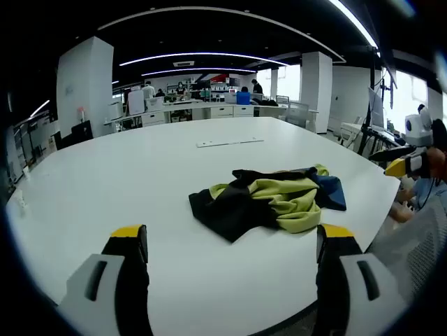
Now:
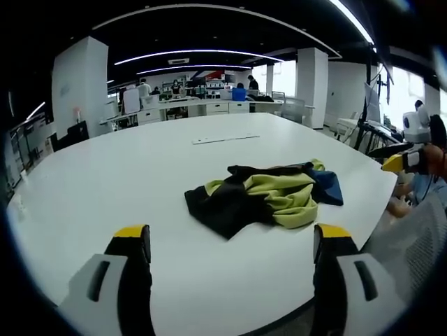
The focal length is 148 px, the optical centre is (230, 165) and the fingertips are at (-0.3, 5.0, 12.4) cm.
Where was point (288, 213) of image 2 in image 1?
[291, 217]
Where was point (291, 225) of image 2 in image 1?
[295, 230]
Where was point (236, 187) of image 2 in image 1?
[240, 191]
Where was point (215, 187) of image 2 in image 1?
[220, 191]
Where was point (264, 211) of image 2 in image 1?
[268, 215]
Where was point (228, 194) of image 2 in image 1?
[232, 198]
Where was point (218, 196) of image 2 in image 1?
[223, 199]
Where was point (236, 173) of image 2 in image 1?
[241, 177]
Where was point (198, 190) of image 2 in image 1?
[203, 193]
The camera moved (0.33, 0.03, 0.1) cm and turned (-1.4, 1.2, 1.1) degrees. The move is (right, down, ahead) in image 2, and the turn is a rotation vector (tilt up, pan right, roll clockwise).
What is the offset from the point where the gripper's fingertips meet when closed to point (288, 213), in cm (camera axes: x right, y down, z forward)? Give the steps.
Same point in image 1: (291, 217)
Lens distortion: small
Corrected for the turn = (291, 217) rotated by (1.4, -1.2, -1.1) degrees = (288, 211)
Disparity in y = 211 - 213 = -2 px, too small to triangulate
Depth by eye ≈ 23.0 cm
Right of the camera ≈ 9.9 cm
Down from the camera ≈ 8.2 cm
Offset = (right, down, depth) - fingertips = (9.9, 8.2, 23.0) - (-0.3, 5.0, 12.4) = (10.2, 3.2, 10.6) cm
Would the fingertips close on that exact spot? no
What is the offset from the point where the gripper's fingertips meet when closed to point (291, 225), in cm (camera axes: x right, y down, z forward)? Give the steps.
Same point in image 1: (295, 230)
Lens distortion: too large to triangulate
Depth by eye ≈ 21.8 cm
Right of the camera ≈ 10.3 cm
Down from the camera ≈ 10.2 cm
Offset = (right, down, depth) - fingertips = (10.3, 10.2, 21.8) - (-0.3, 5.0, 12.4) = (10.6, 5.2, 9.4) cm
Would the fingertips close on that exact spot? no
